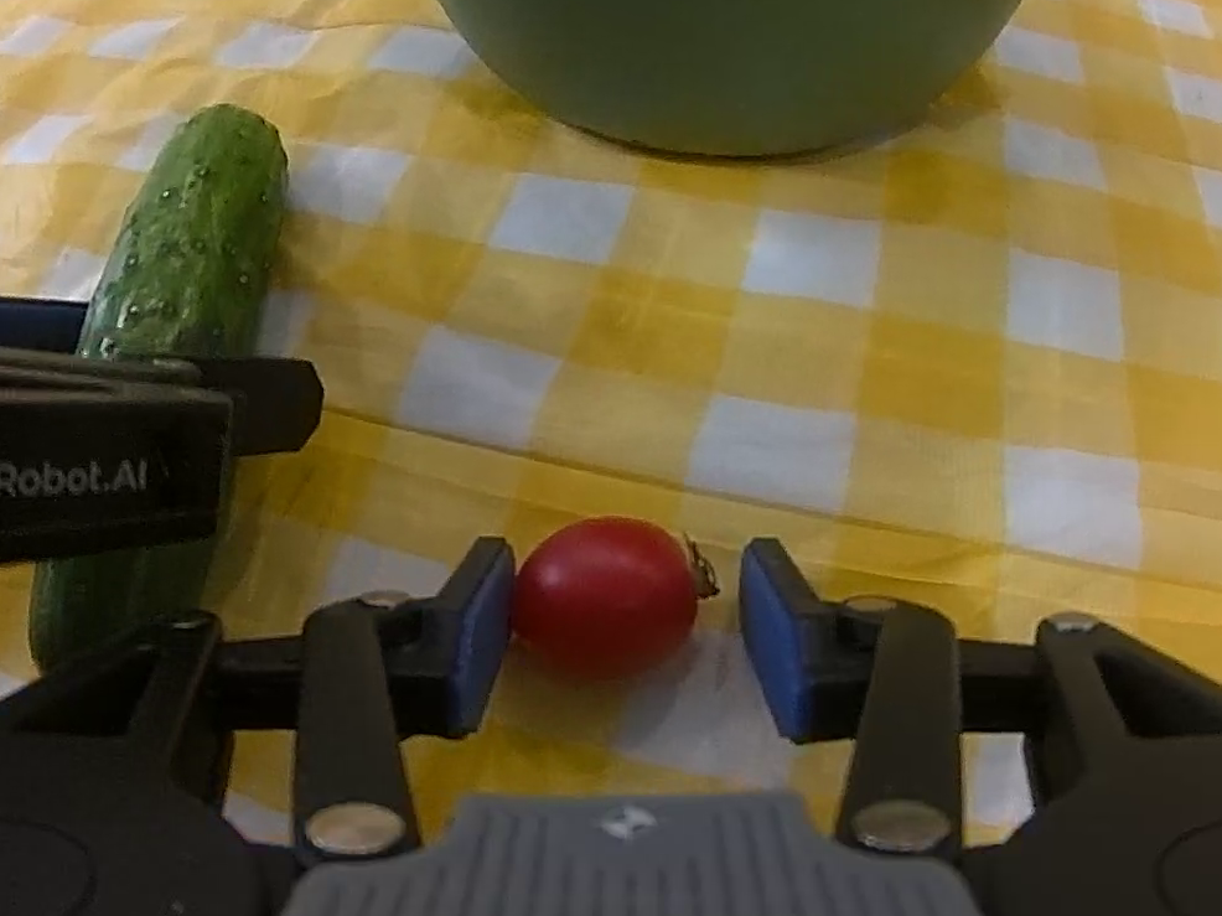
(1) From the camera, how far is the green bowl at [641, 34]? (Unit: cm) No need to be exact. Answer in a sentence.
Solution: From the lens, the green bowl at [641, 34] is about 19 centimetres away.
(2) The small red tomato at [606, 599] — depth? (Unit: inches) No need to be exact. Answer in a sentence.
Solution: Relative to the camera, the small red tomato at [606, 599] sits at a depth of 5 inches.
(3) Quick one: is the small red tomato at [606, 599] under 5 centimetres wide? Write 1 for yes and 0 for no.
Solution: 1
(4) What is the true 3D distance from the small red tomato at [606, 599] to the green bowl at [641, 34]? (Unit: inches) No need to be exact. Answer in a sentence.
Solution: Measured in 3D, the distance from the small red tomato at [606, 599] to the green bowl at [641, 34] is 5 inches.
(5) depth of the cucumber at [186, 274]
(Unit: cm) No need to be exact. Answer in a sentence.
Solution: Looking through the camera, the cucumber at [186, 274] is about 17 centimetres away.
